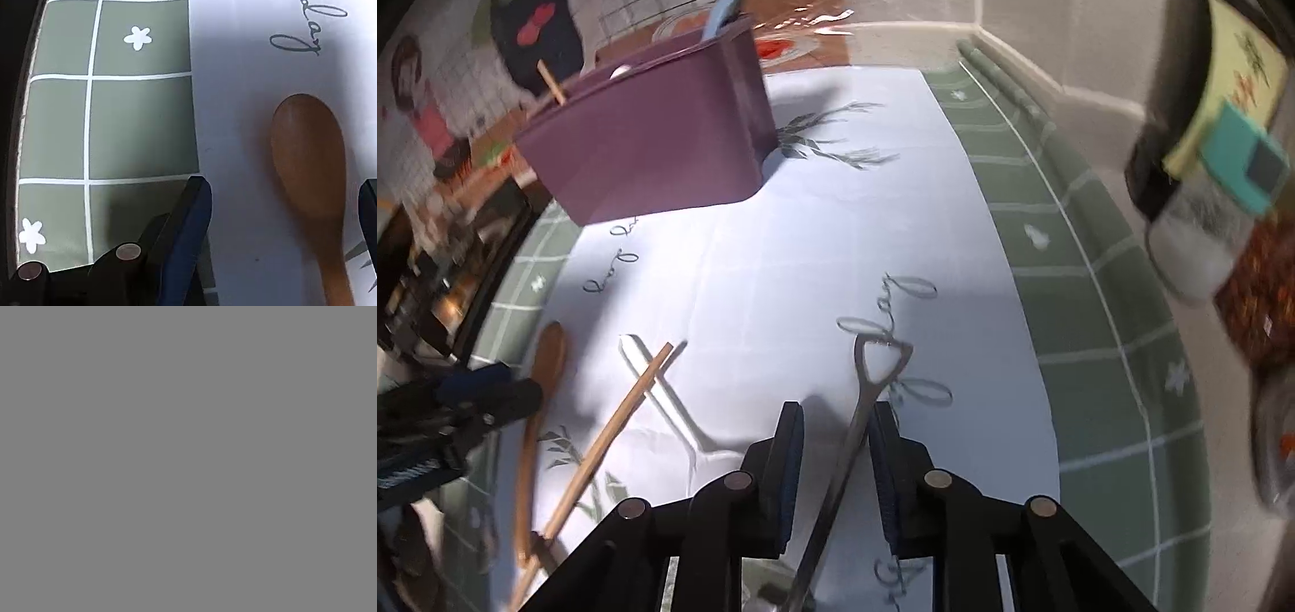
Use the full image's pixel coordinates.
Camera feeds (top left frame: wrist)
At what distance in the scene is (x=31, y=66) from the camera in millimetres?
166

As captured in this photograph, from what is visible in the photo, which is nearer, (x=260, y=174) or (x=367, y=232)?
(x=367, y=232)

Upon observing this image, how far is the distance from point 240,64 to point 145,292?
0.376ft

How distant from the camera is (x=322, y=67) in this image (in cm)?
15.3

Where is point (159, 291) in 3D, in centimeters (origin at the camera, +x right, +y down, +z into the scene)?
(-0.8, 3.3, 7.8)

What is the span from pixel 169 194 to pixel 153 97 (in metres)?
0.044

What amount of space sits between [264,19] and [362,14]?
0.056 meters

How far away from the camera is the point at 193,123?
151 millimetres

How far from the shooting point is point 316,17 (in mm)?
163

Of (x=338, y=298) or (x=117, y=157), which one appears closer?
(x=338, y=298)

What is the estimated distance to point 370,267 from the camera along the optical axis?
4.85 inches

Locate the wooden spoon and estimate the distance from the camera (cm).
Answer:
[316, 181], 12.8 cm

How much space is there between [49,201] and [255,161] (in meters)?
0.091

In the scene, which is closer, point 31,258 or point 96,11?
point 31,258

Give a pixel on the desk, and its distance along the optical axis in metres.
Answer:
(112, 50), 0.165 metres

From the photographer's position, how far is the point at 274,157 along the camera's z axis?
138mm

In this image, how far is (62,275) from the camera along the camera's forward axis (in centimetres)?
8.6

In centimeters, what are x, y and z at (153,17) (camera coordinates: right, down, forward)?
(-2.1, -6.9, 17.1)

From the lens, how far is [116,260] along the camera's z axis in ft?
0.277
